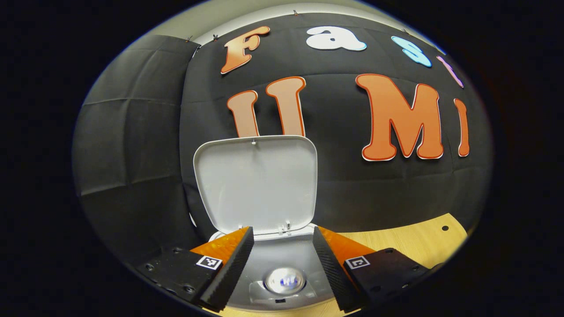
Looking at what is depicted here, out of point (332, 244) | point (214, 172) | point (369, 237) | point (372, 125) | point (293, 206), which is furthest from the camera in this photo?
point (369, 237)

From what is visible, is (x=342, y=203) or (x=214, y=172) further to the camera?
(x=342, y=203)

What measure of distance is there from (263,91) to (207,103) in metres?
0.310

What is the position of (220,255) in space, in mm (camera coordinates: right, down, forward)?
(-45, 79, 74)

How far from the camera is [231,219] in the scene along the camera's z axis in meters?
0.249

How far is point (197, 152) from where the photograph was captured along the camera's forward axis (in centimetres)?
19.6

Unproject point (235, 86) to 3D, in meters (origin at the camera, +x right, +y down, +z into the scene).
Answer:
(-0.209, -0.379, 0.523)

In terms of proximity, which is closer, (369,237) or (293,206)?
(293,206)

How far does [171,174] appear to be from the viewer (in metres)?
0.553

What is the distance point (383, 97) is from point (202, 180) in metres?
0.560

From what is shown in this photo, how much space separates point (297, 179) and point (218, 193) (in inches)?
5.83

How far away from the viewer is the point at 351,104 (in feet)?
1.260

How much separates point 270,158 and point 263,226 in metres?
0.169

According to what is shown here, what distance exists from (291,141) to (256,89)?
0.403 m

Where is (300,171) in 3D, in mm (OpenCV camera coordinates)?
(34, 21, 251)

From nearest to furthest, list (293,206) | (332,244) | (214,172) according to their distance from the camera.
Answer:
(332,244) → (214,172) → (293,206)

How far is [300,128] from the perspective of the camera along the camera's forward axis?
45.4 centimetres

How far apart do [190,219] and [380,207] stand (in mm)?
946

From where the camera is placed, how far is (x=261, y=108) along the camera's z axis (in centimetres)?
49.6

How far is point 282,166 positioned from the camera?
24.3cm

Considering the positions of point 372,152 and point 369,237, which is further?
point 369,237

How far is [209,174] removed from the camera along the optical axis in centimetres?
21.9

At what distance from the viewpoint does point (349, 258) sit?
0.218 ft
